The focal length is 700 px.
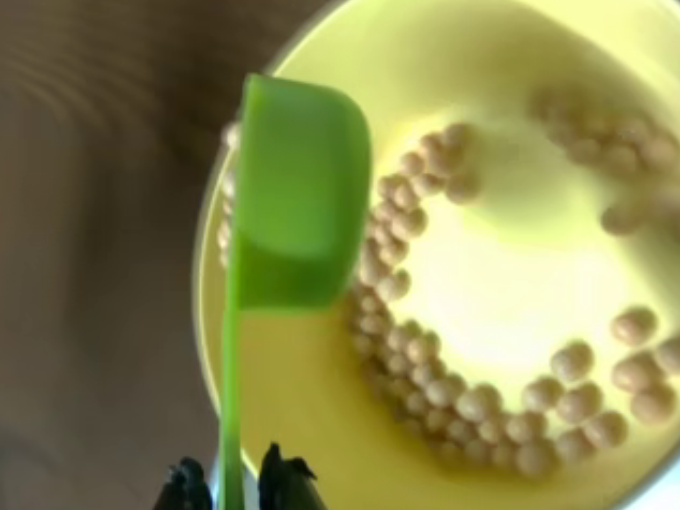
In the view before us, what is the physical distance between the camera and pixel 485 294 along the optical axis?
169 mm

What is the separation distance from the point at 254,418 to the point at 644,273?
0.09 meters

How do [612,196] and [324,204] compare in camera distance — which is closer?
[324,204]

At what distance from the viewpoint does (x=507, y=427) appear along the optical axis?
159 mm

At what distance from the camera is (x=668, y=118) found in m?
0.15

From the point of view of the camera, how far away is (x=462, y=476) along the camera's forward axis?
160 millimetres

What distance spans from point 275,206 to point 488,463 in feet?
0.27

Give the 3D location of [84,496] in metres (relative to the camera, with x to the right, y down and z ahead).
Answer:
(-0.131, 0.124, 0.336)

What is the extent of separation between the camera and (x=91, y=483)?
1.100 feet

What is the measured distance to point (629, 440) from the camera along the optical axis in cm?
14.7

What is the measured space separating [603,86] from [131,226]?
256mm

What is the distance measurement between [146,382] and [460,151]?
205mm

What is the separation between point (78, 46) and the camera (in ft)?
1.45

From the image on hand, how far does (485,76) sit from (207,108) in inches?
7.43

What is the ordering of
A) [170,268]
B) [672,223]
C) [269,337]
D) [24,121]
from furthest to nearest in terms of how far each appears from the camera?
[24,121], [170,268], [269,337], [672,223]

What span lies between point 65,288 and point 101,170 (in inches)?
2.87

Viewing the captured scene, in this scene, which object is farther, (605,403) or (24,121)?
(24,121)

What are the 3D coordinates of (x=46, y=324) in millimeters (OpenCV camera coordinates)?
(-178, 42, 398)

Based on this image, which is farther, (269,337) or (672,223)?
(269,337)

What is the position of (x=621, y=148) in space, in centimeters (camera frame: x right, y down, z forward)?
(5.7, -2.2, 15.7)

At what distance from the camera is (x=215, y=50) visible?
1.110 ft

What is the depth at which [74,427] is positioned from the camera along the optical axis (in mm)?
356

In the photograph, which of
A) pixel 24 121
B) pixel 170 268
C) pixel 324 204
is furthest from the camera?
pixel 24 121
